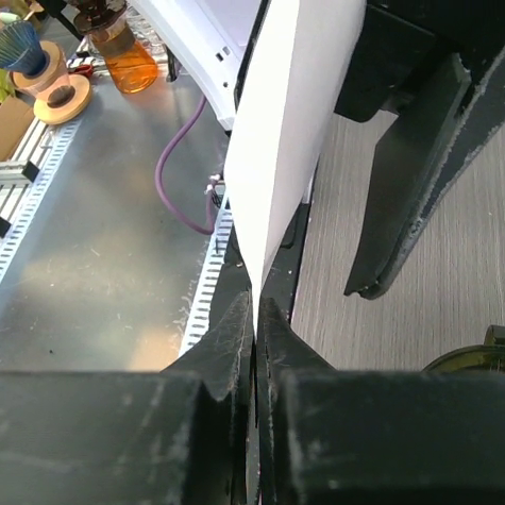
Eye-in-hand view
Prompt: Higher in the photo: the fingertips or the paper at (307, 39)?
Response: the paper at (307, 39)

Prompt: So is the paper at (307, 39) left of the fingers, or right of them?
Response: right

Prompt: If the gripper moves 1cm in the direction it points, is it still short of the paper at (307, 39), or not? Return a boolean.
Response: true

